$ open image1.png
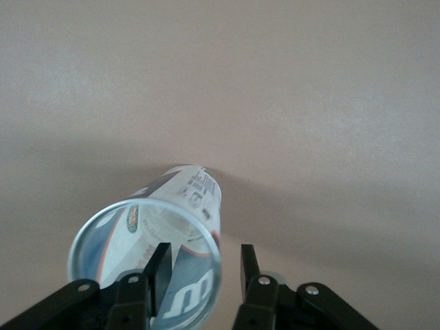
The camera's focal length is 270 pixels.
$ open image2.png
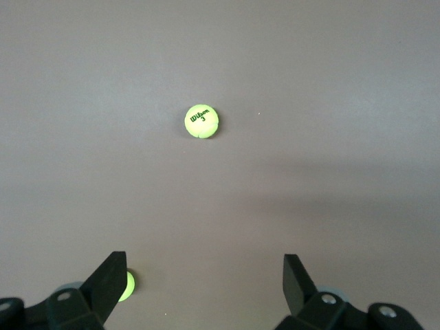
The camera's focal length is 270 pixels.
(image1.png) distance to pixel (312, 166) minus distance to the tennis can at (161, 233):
8.4 centimetres.
